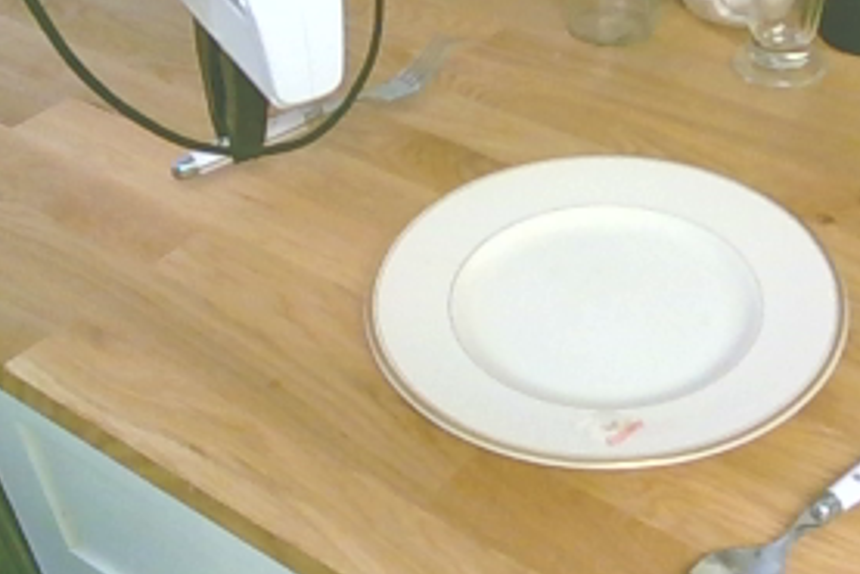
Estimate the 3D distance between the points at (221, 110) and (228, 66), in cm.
4.6
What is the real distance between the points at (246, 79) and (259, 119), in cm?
3.6
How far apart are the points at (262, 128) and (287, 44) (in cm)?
14.4
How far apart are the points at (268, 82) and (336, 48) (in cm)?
3.8
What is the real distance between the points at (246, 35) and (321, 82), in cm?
4.4
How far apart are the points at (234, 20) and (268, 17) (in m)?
0.050
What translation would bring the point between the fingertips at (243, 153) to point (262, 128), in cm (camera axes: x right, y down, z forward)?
1.6, -1.3, -1.8
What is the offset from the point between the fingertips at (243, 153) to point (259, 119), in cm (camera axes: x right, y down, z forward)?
1.6, -1.8, -2.6
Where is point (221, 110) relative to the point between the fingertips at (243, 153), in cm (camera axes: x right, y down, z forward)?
-0.5, -2.3, -2.8
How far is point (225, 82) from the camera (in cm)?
70.2
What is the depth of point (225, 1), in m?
0.634
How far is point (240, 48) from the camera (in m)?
0.639
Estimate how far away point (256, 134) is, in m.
0.737
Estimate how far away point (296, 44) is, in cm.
60.6
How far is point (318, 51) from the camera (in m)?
0.616
